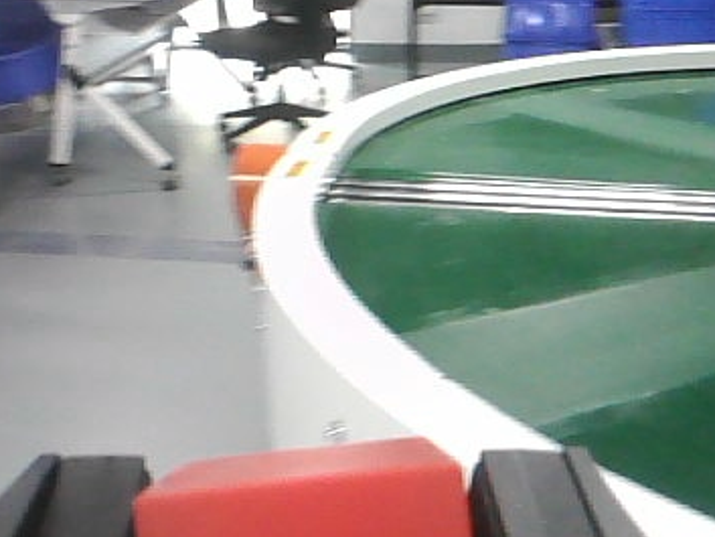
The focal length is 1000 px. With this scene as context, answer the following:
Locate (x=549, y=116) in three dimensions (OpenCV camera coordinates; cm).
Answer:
(30.6, -24.2, 161.2)

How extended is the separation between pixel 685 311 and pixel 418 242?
29.5cm

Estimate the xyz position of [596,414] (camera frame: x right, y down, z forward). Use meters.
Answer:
(0.180, 0.110, 0.764)

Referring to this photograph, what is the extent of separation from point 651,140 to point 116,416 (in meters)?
1.374

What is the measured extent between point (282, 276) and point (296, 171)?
32.0 cm

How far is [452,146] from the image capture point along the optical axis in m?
1.448

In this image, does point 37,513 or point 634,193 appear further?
point 634,193

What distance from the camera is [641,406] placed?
0.772 meters

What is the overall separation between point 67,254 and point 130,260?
219 mm

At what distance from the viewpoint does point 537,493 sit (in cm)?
10.5

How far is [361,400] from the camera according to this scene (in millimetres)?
737

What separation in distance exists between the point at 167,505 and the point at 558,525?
39 mm

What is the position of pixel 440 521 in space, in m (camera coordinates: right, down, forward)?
(0.008, 0.026, 0.101)

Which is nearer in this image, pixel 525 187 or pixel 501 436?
pixel 501 436

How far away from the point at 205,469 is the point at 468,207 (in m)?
1.118

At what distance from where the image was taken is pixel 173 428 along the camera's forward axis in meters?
2.239

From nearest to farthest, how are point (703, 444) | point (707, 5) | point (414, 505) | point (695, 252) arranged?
point (414, 505), point (703, 444), point (695, 252), point (707, 5)

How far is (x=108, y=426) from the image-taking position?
2.245 meters

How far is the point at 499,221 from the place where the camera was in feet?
3.811

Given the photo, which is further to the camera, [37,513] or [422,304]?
[422,304]

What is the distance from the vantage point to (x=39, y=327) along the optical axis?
271.3 centimetres

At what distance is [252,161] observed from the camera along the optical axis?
1.380m

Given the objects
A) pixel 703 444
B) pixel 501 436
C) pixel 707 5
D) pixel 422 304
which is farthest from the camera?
pixel 707 5
